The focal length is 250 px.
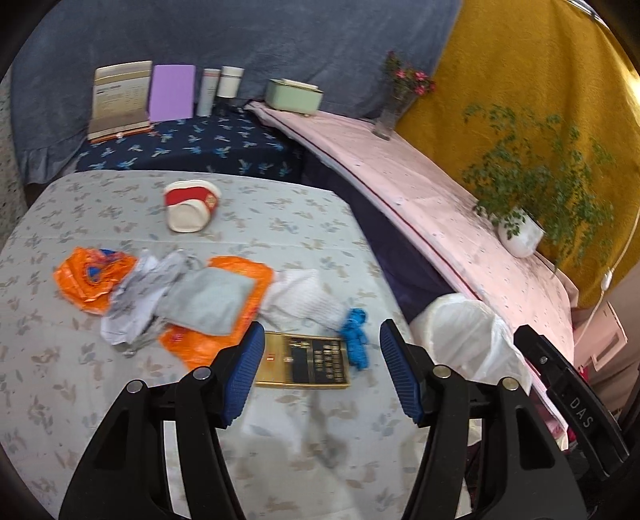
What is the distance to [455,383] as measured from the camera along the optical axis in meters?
0.065

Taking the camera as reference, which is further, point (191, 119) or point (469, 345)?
point (191, 119)

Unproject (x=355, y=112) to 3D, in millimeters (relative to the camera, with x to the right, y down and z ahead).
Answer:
(177, -750, 1085)

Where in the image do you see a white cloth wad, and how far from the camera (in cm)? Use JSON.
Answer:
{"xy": [300, 296], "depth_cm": 25.5}

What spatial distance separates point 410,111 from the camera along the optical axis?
100.1 cm

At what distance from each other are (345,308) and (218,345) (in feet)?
0.505

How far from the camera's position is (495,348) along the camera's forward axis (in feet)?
1.148

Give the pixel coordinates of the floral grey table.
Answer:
[100, 400]

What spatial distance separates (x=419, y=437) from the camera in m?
0.201

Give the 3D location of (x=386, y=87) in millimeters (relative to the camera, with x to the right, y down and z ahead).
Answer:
(329, -866, 984)

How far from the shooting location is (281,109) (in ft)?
2.495

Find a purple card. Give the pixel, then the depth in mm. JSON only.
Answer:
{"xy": [172, 92], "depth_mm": 585}

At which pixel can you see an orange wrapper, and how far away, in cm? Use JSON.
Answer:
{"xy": [241, 269], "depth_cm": 25.3}

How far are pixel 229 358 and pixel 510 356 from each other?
475 millimetres

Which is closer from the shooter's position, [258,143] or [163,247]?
[163,247]

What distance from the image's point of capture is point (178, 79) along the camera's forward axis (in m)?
0.577

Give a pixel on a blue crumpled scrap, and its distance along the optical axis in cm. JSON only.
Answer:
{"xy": [356, 330], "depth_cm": 25.1}

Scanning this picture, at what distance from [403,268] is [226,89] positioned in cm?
87.9

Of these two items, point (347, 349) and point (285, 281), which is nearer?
point (347, 349)

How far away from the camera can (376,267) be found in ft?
1.253

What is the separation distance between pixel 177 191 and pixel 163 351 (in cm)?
22.4

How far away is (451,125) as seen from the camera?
2.862 ft

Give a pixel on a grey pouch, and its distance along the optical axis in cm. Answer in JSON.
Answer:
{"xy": [208, 300], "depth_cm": 20.5}
